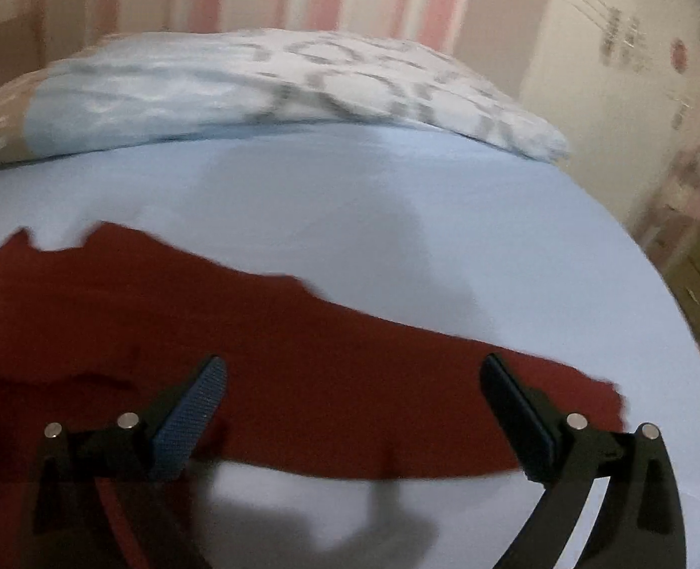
- The spot at (308,120) — depth?
Options: 28.0 cm | 74.1 cm | 45.6 cm | 120.6 cm
- 45.6 cm
- I want to know how far the spot at (569,321) is from the camera.
Options: 19.4 cm | 42.9 cm | 28.8 cm
- 28.8 cm
- What distance separates the spot at (384,531) from the camera?
Options: 22.8 cm | 14.4 cm
- 14.4 cm
- distance from camera to the spot at (200,194)?
Options: 23.3 cm | 33.0 cm
- 33.0 cm
- Is it the case that the spot at (101,272) lies farther from the camera than the spot at (460,101)?
Options: Yes | No
- No
- What distance separates the spot at (227,283) from the camera?
Options: 34.1 cm | 48.7 cm | 23.9 cm
- 23.9 cm
